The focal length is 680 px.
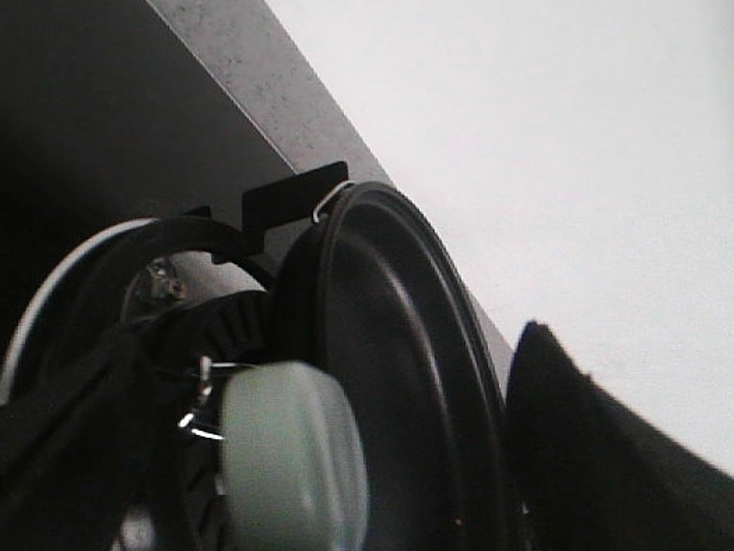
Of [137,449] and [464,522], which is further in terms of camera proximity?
[464,522]

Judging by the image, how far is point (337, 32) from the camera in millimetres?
413

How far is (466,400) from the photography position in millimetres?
296

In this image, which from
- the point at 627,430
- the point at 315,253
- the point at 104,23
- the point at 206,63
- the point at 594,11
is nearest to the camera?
the point at 627,430

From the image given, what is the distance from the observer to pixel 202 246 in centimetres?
26.2

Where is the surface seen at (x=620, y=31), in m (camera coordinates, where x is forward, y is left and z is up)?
(0.404, -0.149, 0.144)

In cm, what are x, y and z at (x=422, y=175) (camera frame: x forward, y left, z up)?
(51.5, -4.2, 7.5)

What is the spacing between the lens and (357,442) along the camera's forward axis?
0.103 meters

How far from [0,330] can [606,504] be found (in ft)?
0.566

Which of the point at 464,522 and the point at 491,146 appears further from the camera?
the point at 491,146

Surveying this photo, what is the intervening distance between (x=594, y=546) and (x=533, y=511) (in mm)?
19

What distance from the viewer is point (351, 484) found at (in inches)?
3.83

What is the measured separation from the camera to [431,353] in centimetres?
29.4

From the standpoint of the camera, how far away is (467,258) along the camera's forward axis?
60.3 cm

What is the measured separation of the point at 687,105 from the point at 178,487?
0.401 meters

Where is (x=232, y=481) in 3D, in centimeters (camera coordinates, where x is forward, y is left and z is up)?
(9.6, 1.8, -2.8)

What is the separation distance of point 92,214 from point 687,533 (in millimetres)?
216

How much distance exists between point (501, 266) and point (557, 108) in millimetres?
187

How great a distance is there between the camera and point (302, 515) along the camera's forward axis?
92 millimetres

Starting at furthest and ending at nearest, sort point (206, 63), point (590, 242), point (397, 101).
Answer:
point (590, 242)
point (397, 101)
point (206, 63)

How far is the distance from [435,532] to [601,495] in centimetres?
19.7

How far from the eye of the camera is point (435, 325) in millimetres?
294

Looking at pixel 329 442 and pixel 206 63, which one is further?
pixel 206 63
